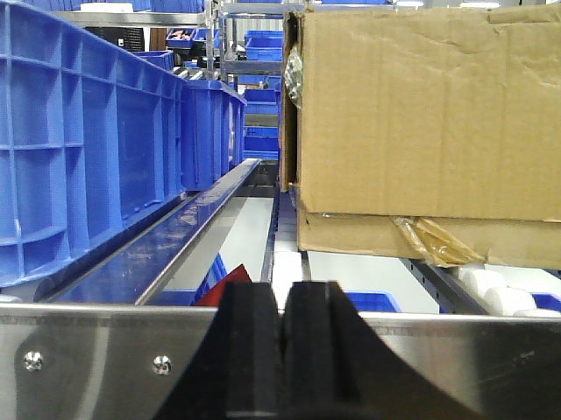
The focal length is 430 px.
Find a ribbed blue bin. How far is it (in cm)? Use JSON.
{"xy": [213, 109], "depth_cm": 67.4}
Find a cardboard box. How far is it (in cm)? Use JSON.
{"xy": [435, 126], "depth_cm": 33.2}
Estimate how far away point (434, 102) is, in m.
0.329
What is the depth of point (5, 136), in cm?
25.4
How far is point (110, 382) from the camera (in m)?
0.189
